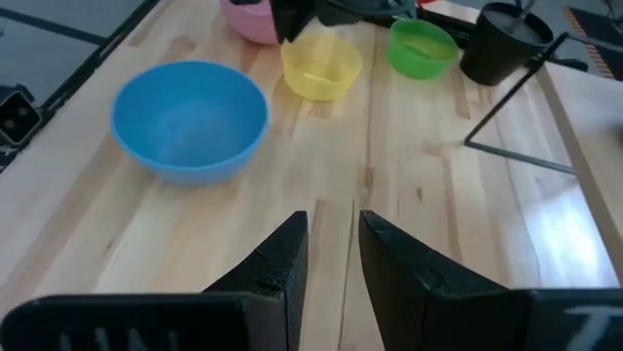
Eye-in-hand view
1. If the end effector travels 18 cm straight along where it's pointed, does it stop short of the pink bowl at [249, 18]? Yes or no?
Yes
2. If the end effector travels 69 cm straight along where it's pointed, does it stop short of the blue bowl at [189, 122]? Yes or no?
No
3. How do I reposition the tool tip sideways and up or down so it's aimed at the pink bowl at [249, 18] in cm? No need to be exact.
Left 10 cm, then up 11 cm
4. The blue bowl at [189, 122] on the left side of the tool? Yes or no?
Yes
